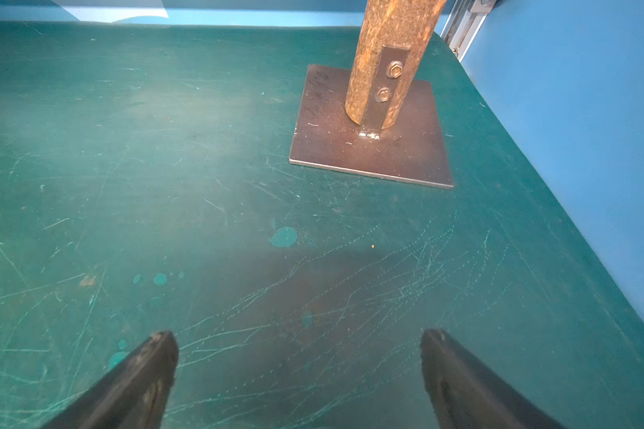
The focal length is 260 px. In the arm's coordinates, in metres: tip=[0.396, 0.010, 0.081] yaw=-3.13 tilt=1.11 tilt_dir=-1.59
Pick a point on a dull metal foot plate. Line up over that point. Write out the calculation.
Dull metal foot plate: pixel (406, 157)
Spot straight below the gripper: (285, 375)
Error right in the image ≈ 0.109 m
Error up in the image ≈ 0.163 m
Image right, in the arm's axes = (cos(yaw), sin(yaw)) = (cos(-3.13), sin(-3.13)) = (-1.000, -0.012)
Image up, in the arm's axes = (-sin(yaw), cos(yaw)) = (0.012, -1.000)
Move = error right * image right + error up * image up = 0.109 * (-1.000, -0.012) + 0.163 * (0.012, -1.000) = (-0.107, -0.164) m
Target = tip + move = (0.396, 0.010) + (-0.107, -0.164) = (0.289, -0.154) m
Length of the move = sqrt((-0.107)^2 + (-0.164)^2) = 0.196 m
Lined up already (within 0.02 m)? 0.196 >= 0.02, so no
